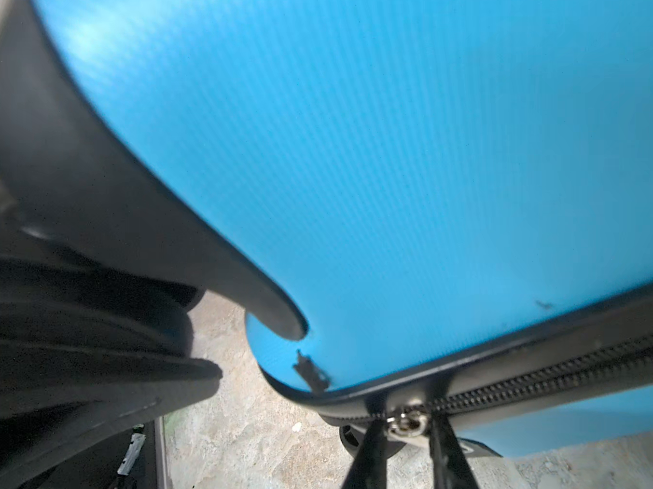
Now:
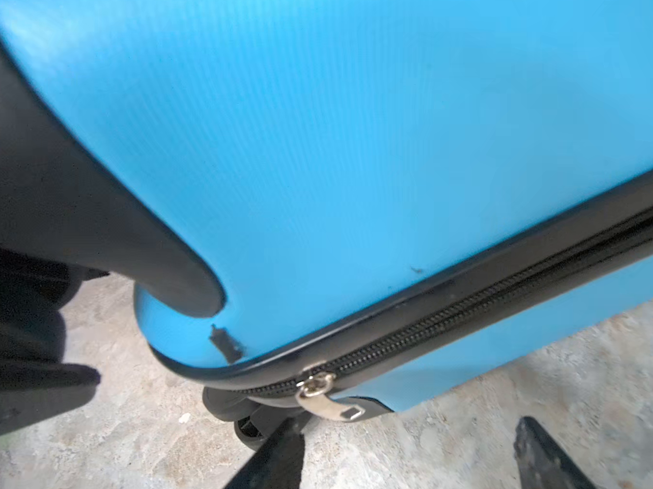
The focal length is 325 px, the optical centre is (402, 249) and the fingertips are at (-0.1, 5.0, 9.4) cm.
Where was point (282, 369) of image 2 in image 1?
[370, 403]
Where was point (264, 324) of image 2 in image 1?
[350, 357]
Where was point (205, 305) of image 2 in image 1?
[288, 329]
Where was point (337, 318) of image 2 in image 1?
[432, 357]
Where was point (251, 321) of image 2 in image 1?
[336, 352]
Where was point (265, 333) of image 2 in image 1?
[352, 366]
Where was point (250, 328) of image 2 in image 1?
[335, 359]
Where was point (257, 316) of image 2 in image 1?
[343, 348]
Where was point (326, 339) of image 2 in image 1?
[421, 379]
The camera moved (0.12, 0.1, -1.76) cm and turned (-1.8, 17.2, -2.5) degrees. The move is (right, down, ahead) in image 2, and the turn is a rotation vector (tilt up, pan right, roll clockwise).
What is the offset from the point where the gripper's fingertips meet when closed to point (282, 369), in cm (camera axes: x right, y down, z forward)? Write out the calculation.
Match in image 1: (370, 403)
Lens distortion: small
Corrected for the turn = (370, 403) rotated by (1.8, -17.2, 2.5) degrees = (259, 399)
Disparity in y = 399 − 369 = 30 px
Pixels from centre = 399 − 249 = 150 px
Depth = (focal length × move down − pixels from centre × move ahead) ÷ disparity = (325 × 0.1 − 150 × (-1.76)) ÷ 30 = (32.5 − (-264)) ÷ 30 = 296.5 ÷ 30 = 9.9 cm
Right of the camera ≈ -3.6 cm
Down from the camera ≈ 3.4 cm
From the fingertips = (right, down, depth) − fingertips = (-3.6, 3.4, 9.9) − (-0.1, 5.0, 9.4) = (-3.5, -1.6, 0.5) cm
Is that point where the fingertips would close? maybe
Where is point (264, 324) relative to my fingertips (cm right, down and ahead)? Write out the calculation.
Match in image 1: (350, 357)
Lens distortion: small
Corrected for the turn = (350, 357) rotated by (1.8, -17.2, 2.5) degrees = (237, 351)
Disparity in x = 237 − 264 = -27 px
Pixels from centre = 237 − 402 = -165 px
Depth = (focal length × move right − pixels from centre × move ahead) ÷ disparity = (325 × 0.12 − (-165) × (-1.76)) ÷ (-27) = (39 − 290.4) ÷ (-27) = -251.4 ÷ (-27) = 9.3 cm
Right of the camera ≈ -3.9 cm
Down from the camera ≈ 2.0 cm
From the fingertips = (right, down, depth) − fingertips = (-3.9, 2.0, 9.3) − (-0.1, 5.0, 9.4) = (-3.8, -3.0, -0.1) cm
Is that point where the fingertips would close? no
